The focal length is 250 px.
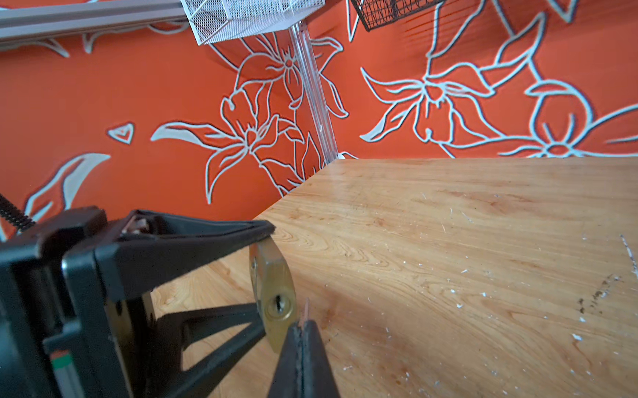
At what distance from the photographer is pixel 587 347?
0.672 ft

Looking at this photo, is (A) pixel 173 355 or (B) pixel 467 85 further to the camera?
(B) pixel 467 85

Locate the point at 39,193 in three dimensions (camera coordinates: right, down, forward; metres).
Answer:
(-0.438, -0.008, 0.355)

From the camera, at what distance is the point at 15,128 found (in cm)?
33.0

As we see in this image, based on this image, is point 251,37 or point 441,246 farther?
point 251,37

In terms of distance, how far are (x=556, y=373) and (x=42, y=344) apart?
300mm

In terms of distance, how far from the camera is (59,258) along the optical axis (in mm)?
85

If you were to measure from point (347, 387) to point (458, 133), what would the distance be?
1.651 feet

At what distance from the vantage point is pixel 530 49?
41.5 cm

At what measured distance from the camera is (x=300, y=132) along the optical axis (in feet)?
2.36

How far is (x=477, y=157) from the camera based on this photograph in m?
0.54

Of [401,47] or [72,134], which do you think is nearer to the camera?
[72,134]

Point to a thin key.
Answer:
(307, 310)

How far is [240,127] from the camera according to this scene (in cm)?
58.3

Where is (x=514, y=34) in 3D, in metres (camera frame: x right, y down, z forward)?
(0.315, -0.250, 0.418)

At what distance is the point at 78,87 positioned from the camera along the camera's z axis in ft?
1.23

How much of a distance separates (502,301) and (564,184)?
0.23 metres

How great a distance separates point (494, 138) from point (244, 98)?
0.54 m
